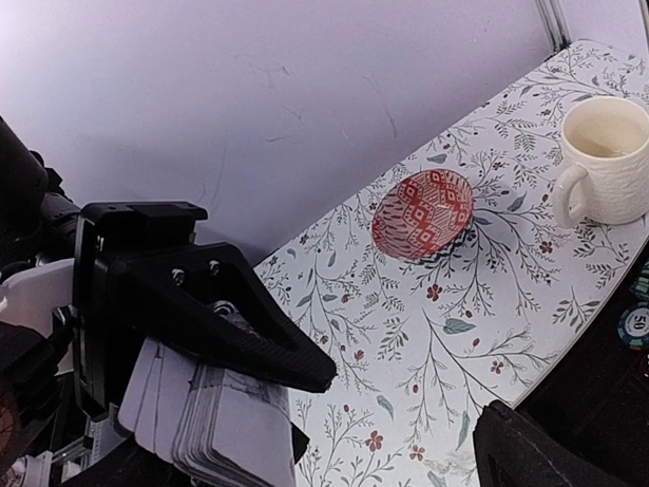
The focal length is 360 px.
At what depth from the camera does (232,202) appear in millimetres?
596

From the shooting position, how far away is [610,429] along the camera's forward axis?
0.579 ft

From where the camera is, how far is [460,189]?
0.363 meters

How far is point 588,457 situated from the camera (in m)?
0.176

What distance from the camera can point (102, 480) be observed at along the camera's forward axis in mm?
54

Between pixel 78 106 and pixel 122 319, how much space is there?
0.502 metres

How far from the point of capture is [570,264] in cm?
28.2

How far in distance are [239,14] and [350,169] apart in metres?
0.308

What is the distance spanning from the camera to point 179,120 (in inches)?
19.35

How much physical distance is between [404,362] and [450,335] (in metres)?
0.052

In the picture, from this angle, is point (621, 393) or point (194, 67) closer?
point (621, 393)

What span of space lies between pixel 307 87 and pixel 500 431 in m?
0.511

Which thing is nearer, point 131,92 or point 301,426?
point 301,426

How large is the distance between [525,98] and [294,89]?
1.112ft

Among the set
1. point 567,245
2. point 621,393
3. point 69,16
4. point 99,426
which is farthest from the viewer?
point 99,426

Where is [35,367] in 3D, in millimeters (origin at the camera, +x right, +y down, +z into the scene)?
(-83, 35, 76)

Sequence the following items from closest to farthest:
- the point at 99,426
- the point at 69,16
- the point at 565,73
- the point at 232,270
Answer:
1. the point at 232,270
2. the point at 69,16
3. the point at 565,73
4. the point at 99,426

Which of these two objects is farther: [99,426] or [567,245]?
[99,426]

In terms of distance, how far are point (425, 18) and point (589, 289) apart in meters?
0.435

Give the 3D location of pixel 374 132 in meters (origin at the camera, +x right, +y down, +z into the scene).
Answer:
(0.080, -0.180, 0.563)

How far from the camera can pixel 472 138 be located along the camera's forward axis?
45.8 centimetres

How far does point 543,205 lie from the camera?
334 mm

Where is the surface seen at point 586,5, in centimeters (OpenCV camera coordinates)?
(40.0, -36.6, 36.6)
